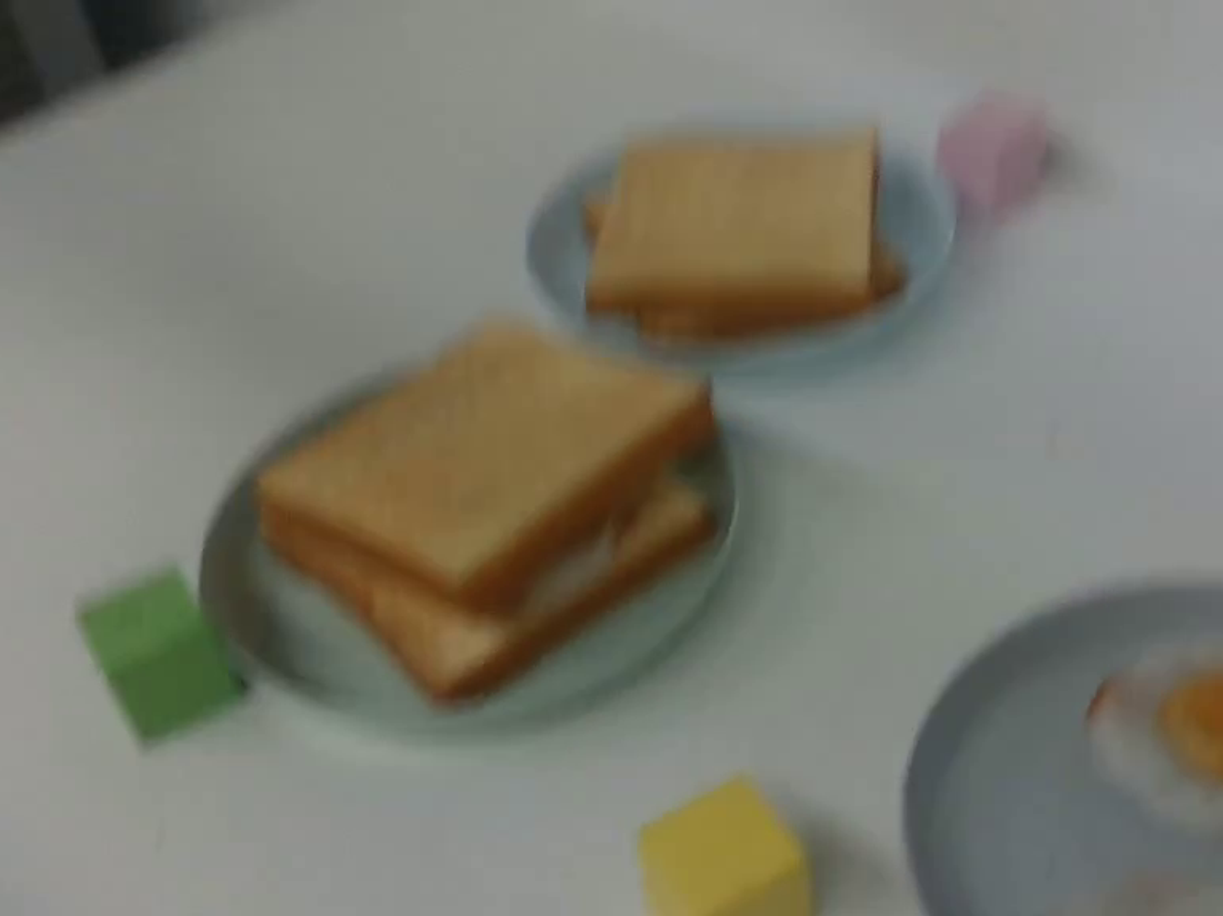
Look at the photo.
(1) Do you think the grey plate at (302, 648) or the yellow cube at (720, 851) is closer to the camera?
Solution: the yellow cube
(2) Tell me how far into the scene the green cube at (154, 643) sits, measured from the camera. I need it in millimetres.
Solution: 450 millimetres
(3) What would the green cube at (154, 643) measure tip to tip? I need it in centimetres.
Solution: 4.8 centimetres
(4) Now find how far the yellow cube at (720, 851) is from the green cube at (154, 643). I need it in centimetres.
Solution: 19.9 centimetres
